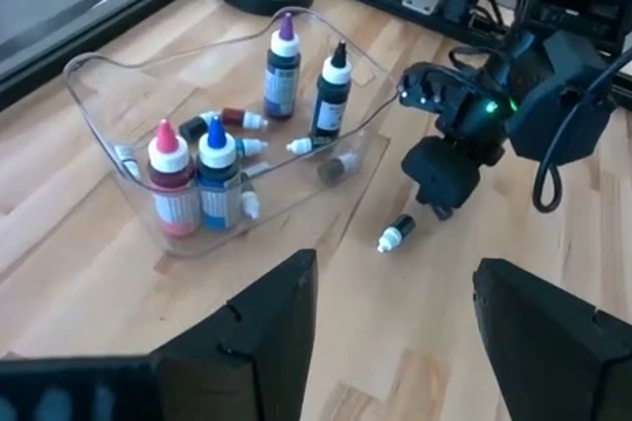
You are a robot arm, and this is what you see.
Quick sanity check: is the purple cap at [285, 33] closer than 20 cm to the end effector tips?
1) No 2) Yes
1
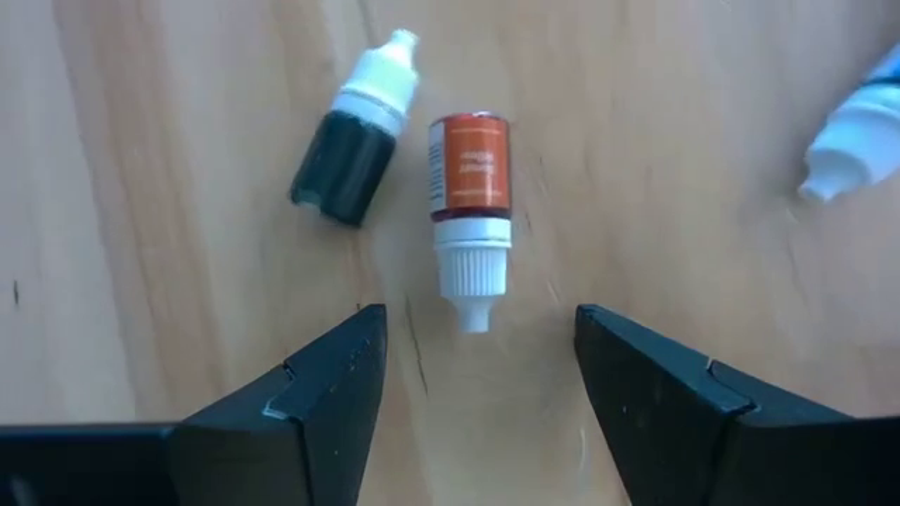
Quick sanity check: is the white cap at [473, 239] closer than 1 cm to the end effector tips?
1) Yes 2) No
2
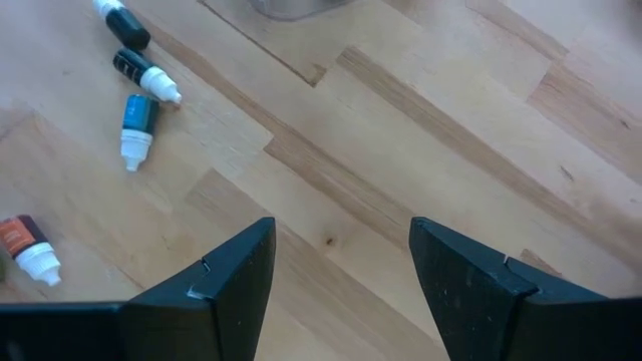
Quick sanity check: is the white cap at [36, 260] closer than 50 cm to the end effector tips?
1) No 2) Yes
2
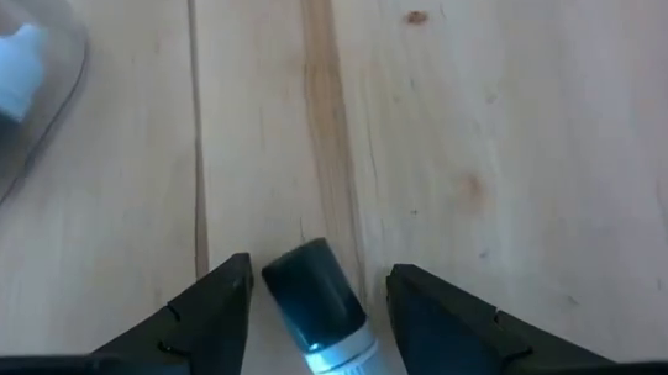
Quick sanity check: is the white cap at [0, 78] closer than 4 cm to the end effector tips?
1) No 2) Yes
1
